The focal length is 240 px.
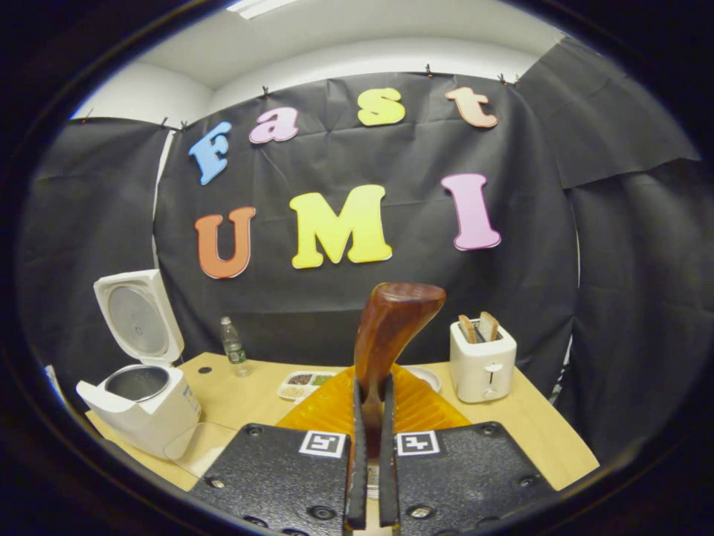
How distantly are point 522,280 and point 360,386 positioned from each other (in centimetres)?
82.0

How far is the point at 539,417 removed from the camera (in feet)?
0.872

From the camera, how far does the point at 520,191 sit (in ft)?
2.185

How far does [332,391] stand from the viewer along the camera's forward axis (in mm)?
100

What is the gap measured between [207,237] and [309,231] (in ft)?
1.530

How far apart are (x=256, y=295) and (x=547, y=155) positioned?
4.307 ft

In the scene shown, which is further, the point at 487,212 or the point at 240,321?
the point at 240,321

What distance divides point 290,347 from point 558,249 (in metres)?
1.085

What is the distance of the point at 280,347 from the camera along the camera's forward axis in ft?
2.680

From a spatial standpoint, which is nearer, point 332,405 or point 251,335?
point 332,405

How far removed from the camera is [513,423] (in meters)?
0.282

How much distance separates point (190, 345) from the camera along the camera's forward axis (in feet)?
2.837

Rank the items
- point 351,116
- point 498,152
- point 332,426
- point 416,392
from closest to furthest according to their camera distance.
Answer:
point 332,426, point 416,392, point 498,152, point 351,116

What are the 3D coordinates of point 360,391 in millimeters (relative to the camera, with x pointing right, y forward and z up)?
(1, 100, -68)

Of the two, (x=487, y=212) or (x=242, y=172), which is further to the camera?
(x=242, y=172)

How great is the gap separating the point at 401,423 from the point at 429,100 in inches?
44.39

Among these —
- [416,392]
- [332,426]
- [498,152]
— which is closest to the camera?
[332,426]

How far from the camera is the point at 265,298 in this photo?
0.820 m

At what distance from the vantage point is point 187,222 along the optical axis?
33.59 inches

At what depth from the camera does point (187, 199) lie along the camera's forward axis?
853mm

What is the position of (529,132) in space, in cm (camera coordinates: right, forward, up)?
(69.9, 62.2, 65.1)

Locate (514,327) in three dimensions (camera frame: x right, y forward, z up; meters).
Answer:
(0.567, 0.699, -0.245)

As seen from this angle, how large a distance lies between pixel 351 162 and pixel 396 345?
33.45 inches
